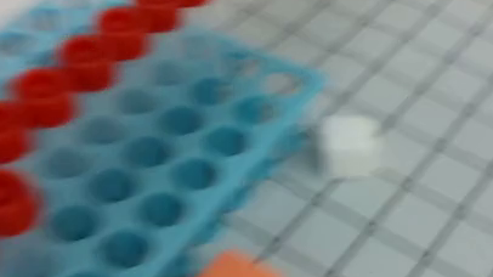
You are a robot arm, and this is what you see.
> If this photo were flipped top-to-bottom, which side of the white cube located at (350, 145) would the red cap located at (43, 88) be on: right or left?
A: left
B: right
A
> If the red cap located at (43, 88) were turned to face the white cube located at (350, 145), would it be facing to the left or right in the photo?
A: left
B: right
B
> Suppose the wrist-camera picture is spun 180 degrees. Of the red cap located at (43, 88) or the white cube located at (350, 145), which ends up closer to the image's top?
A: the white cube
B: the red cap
A
